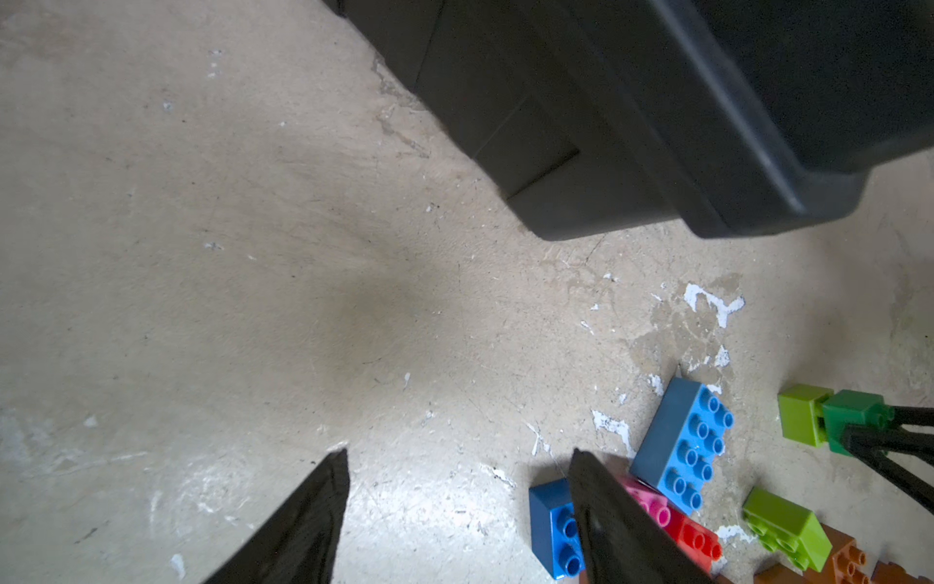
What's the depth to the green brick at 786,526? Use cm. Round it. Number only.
21
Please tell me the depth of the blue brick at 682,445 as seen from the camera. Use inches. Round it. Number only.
7
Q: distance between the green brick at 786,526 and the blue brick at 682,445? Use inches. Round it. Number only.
4
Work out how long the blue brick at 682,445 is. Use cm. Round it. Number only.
6
